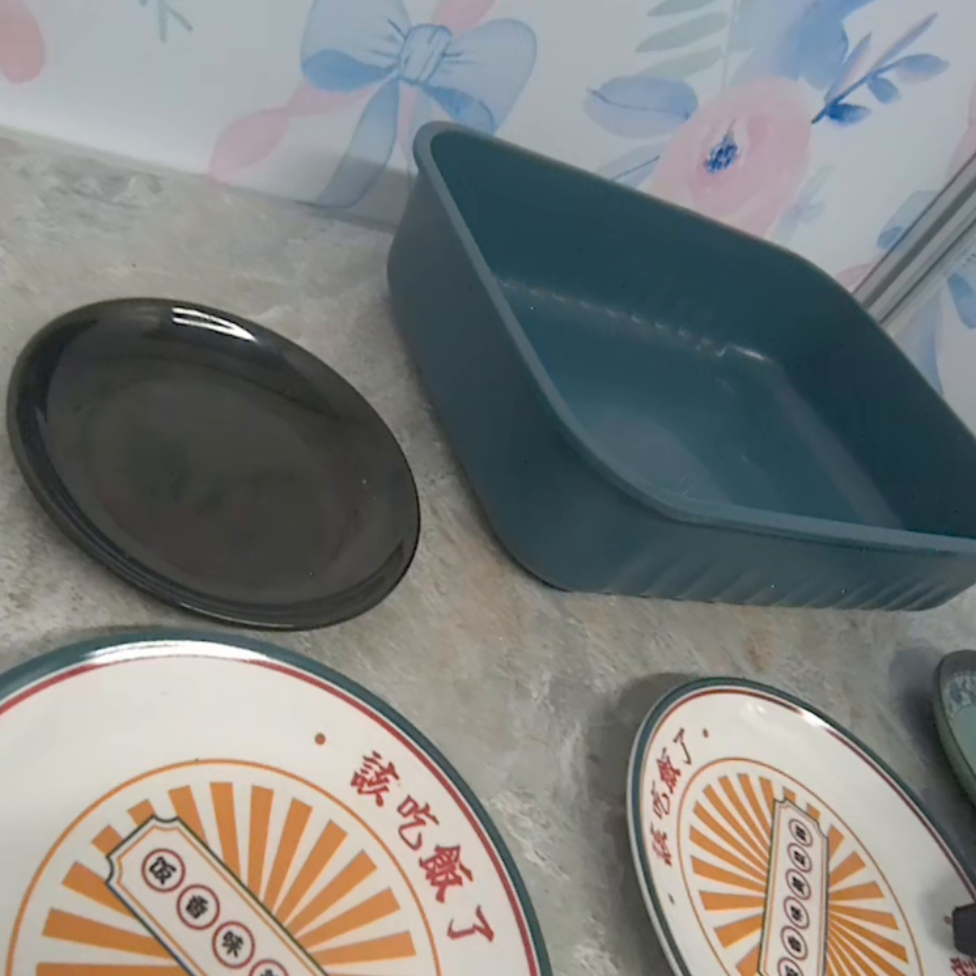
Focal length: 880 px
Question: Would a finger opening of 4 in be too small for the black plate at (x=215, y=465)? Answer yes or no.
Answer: yes

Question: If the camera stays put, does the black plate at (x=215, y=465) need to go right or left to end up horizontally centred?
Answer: right

